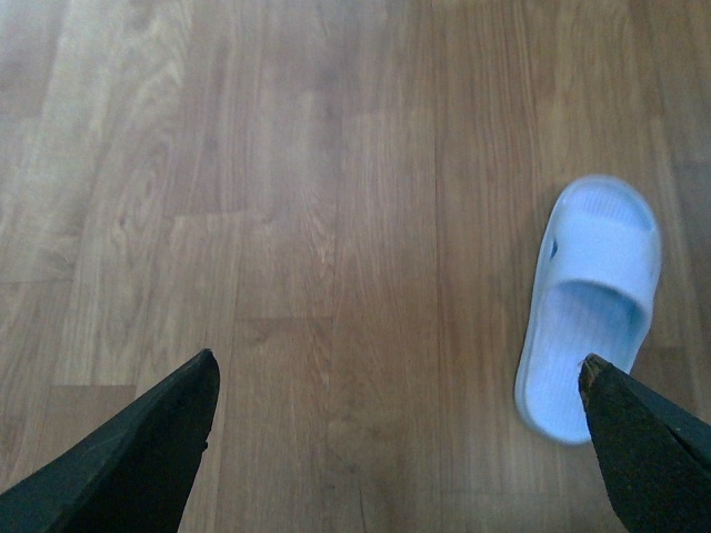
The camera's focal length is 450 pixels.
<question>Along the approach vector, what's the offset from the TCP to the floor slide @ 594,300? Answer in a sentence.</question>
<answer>The gripper's remaining advance to be level with the floor slide @ 594,300 is 24.9 centimeters.</answer>
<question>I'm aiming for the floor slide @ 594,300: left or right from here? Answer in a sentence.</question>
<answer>The floor slide @ 594,300 lies to the gripper's right.</answer>
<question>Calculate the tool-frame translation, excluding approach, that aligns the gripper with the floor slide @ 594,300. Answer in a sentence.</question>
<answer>Aligning the claw with the floor slide @ 594,300 in the tool frame takes 20.5 centimeters to the right and 14.8 centimeters down.</answer>
